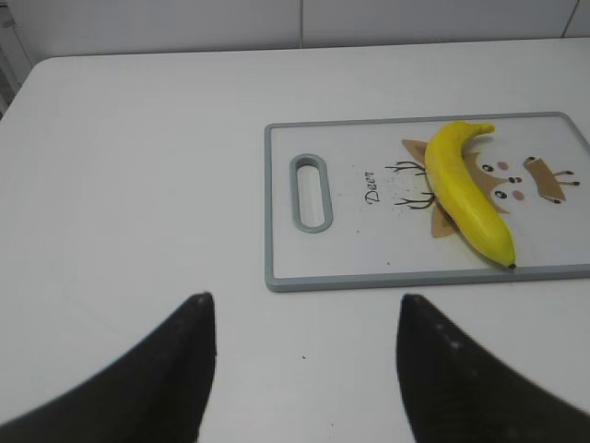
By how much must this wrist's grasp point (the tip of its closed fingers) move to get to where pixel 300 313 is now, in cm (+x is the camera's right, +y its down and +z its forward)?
(0.0, 5.8, 26.4)

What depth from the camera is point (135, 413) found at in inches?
2.71

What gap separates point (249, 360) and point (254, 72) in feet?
1.355

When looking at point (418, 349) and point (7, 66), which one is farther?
point (7, 66)

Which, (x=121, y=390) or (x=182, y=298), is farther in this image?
(x=182, y=298)

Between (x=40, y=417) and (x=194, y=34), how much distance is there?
661 mm

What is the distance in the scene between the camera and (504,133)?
532 millimetres

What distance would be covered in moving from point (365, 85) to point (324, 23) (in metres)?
0.124

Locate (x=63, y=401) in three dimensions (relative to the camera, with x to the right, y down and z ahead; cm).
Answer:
(-3.7, 3.0, 7.1)

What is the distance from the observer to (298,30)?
66.2 centimetres

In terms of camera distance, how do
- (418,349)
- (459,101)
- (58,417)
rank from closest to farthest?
(58,417) < (418,349) < (459,101)

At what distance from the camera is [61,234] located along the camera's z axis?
44.1 centimetres

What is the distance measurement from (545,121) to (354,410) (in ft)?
1.371

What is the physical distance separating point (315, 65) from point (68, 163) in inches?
13.66

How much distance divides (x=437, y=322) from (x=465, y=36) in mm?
686

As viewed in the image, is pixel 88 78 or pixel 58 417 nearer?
pixel 58 417

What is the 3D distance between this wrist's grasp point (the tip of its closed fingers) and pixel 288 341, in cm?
25.9

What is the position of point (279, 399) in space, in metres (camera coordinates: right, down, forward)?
(-0.014, 0.142, 0.337)

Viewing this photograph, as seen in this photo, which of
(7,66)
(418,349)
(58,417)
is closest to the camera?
(58,417)

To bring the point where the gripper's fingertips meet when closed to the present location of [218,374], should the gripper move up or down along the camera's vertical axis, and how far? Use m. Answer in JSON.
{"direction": "down", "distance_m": 0.096}

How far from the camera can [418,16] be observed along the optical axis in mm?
658

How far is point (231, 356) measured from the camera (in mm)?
359

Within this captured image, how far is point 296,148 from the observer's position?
0.517 m

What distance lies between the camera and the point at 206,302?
0.363 feet

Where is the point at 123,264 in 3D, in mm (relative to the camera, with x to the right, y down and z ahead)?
(-160, 53, 418)

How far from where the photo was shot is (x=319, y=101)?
0.583m

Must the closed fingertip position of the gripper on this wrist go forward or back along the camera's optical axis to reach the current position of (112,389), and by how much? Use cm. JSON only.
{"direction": "back", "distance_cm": 4.6}
